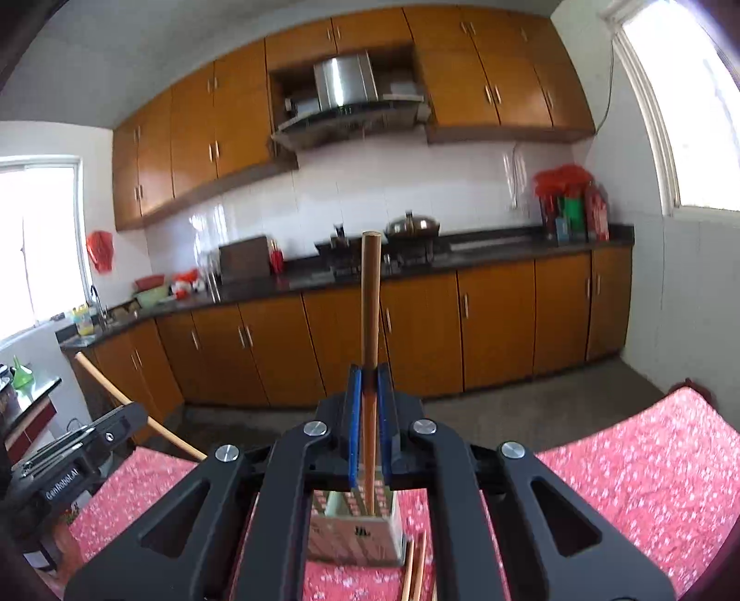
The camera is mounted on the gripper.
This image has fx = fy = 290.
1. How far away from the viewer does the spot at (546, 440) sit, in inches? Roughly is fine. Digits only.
38
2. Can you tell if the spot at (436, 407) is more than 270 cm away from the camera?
no
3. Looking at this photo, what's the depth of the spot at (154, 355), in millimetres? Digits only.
1475
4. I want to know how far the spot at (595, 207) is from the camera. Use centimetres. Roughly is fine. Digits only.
121
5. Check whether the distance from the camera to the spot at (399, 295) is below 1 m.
no
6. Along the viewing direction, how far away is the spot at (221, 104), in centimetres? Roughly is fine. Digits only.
131
